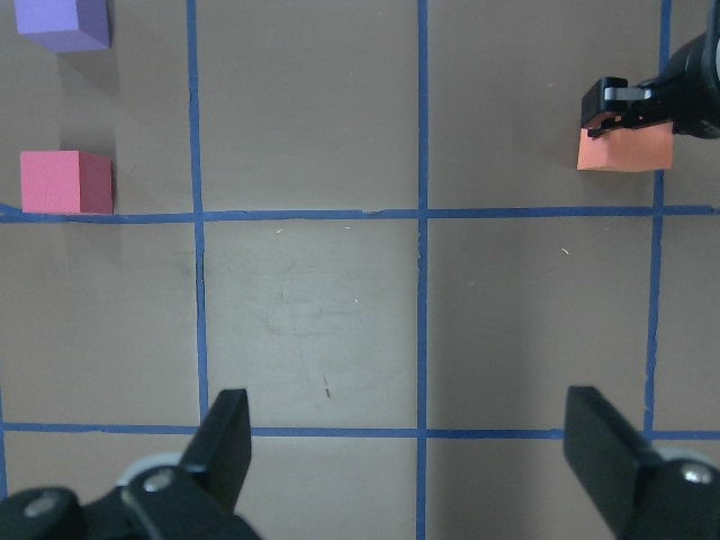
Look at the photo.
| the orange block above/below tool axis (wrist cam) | up 0.077 metres |
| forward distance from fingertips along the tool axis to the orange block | 0.345 metres |
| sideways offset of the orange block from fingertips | right 0.214 metres |
